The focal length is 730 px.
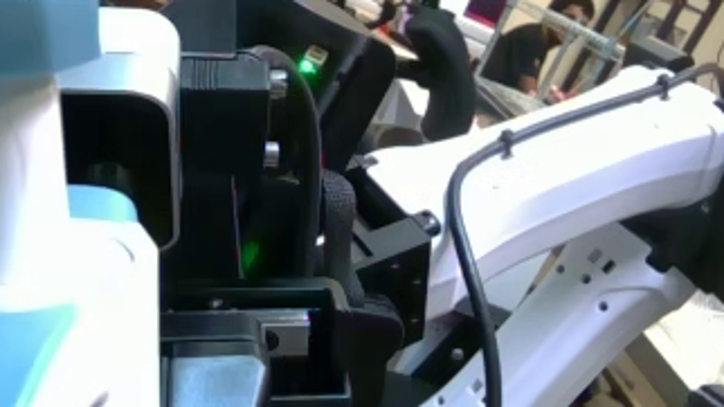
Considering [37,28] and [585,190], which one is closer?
[37,28]

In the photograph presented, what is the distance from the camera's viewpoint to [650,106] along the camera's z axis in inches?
13.58

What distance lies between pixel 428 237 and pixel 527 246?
55 millimetres

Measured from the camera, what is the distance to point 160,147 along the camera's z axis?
12.3 cm

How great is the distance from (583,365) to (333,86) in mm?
279

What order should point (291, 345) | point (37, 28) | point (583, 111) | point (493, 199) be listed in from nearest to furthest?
point (37, 28) < point (291, 345) < point (493, 199) < point (583, 111)

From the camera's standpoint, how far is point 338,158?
0.750 feet

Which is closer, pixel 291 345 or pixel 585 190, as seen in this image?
pixel 291 345

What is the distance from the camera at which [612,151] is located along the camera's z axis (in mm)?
324

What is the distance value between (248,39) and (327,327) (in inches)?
3.51

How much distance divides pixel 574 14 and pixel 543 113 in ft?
14.353

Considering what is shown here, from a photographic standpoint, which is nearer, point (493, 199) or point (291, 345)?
point (291, 345)

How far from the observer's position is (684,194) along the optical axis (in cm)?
35.1

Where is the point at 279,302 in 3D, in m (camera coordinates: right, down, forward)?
(-0.020, 0.024, 0.177)

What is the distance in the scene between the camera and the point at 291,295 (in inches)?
7.01

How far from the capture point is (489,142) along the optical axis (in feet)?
1.087

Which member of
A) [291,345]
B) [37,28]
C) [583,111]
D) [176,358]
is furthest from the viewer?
[583,111]

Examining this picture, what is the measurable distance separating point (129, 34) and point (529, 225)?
0.737ft

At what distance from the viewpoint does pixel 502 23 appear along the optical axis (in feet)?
12.748

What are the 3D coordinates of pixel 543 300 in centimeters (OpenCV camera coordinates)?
(10.1, 5.4, 42.5)

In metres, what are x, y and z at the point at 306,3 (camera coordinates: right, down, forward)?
(-0.016, -0.059, 0.212)

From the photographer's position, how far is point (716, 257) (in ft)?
1.245

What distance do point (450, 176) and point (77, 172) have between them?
0.204 metres
